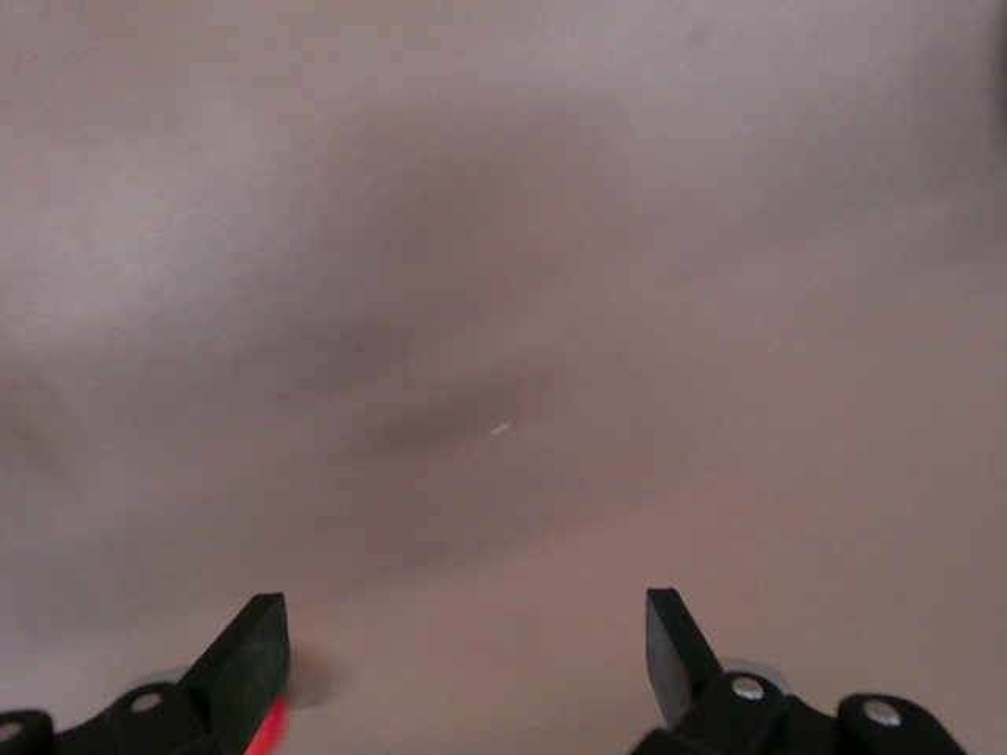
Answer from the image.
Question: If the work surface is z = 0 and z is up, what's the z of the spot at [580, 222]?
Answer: ~0.0 cm

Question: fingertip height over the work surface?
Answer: ~18.1 cm

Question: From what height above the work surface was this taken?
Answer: ~30.1 cm

